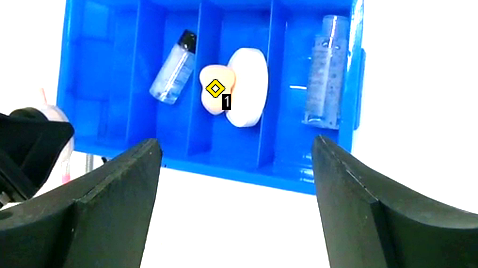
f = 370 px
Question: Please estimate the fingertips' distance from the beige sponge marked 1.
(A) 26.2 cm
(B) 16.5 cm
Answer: (A)

